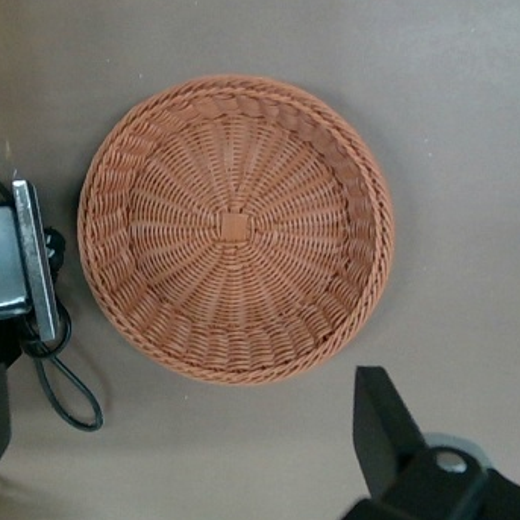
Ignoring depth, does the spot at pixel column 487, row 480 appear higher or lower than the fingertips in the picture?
lower
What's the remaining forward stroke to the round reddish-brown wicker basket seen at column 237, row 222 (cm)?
40.7
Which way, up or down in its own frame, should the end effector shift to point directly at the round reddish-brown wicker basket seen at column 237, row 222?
down
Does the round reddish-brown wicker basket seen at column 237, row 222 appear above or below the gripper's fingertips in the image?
above
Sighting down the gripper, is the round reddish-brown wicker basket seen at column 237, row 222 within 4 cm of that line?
no
